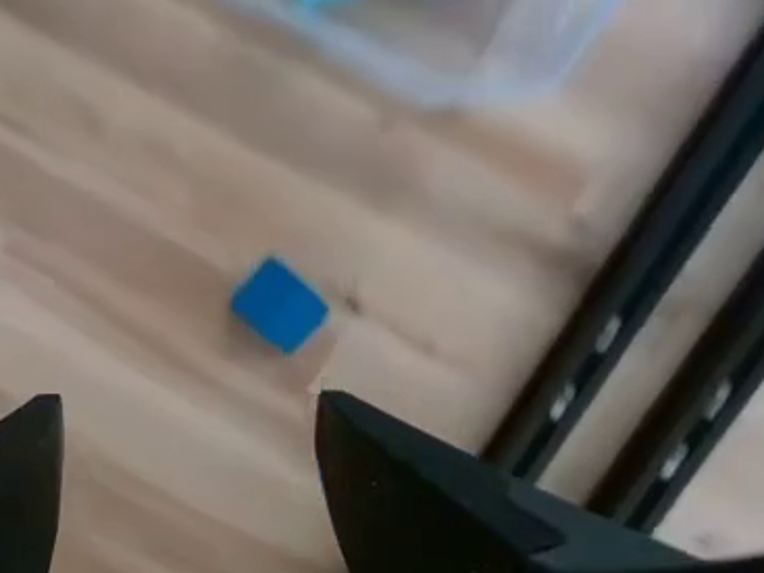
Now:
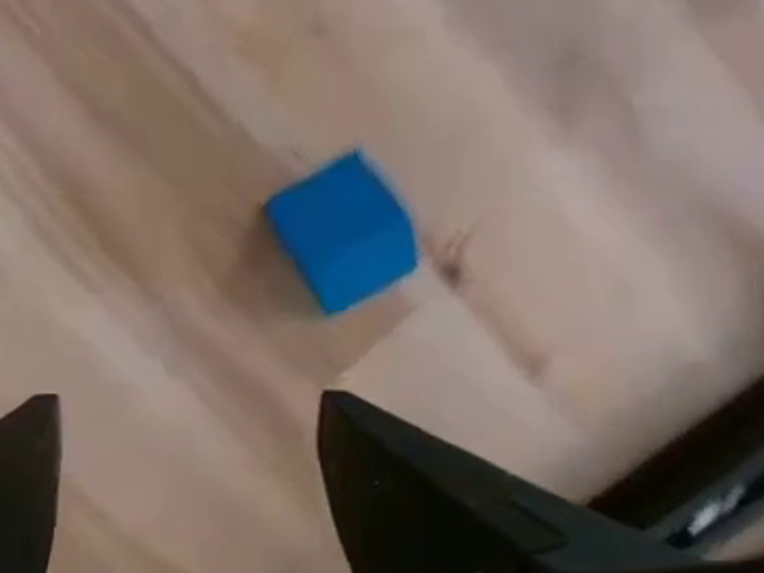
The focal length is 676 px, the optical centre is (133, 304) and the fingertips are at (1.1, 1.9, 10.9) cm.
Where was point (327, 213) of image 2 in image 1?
[263, 295]
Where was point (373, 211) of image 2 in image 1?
[288, 287]
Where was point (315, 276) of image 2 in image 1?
[269, 332]
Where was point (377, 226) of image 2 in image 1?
[290, 294]
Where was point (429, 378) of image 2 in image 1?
[364, 373]
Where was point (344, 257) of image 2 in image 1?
[278, 316]
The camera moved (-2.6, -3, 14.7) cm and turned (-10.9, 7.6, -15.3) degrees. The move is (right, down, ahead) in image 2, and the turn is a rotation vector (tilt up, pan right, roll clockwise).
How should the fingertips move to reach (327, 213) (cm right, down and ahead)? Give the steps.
In image 1: (263, 295)
Lens distortion: small
With the camera's turn undone = (263, 295) rotated by (10.9, -7.6, 15.3) degrees = (189, 190)
Parallax in x = 189 - 327 = -138 px
Pixels from centre = 189 - 133 = 56 px
Depth = (focal length * move right - pixels from centre * move ahead) / parallax = (676 * (-2.6) - 56 * 14.7) / (-138) = (-1757.6 - 823.2) / (-138) = -2580.8 / (-138) = 18.7 cm
Right of the camera = (x - centre x) * depth / focal length = (327 - 133) * 18.7 / 676 = 5.4 cm
Down from the camera = (y - centre y) * depth / focal length = (213 - 304) * 18.7 / 676 = -2.5 cm
From the fingertips = (right, down, depth) - fingertips = (5.4, -2.5, 18.7) - (1.1, 1.9, 10.9) = (4.3, -4.4, 7.8) cm
If I closed now, would that point be between the fingertips? no
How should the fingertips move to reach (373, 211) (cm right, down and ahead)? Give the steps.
In image 1: (288, 287)
Lens distortion: small
With the camera's turn undone = (288, 287) rotated by (10.9, -7.6, 15.3) degrees = (215, 189)
Parallax in x = 215 - 373 = -158 px
Pixels from centre = 215 - 133 = 82 px
Depth = (focal length * move right - pixels from centre * move ahead) / parallax = (676 * (-2.6) - 82 * 14.7) / (-158) = (-1757.6 - 1205.4) / (-158) = -2963 / (-158) = 18.8 cm
Right of the camera = (x - centre x) * depth / focal length = (373 - 133) * 18.8 / 676 = 6.7 cm
Down from the camera = (y - centre y) * depth / focal length = (211 - 304) * 18.8 / 676 = -2.6 cm
From the fingertips = (right, down, depth) - fingertips = (6.7, -2.6, 18.8) - (1.1, 1.9, 10.9) = (5.6, -4.5, 7.9) cm
If I closed now, would that point be between the fingertips? no
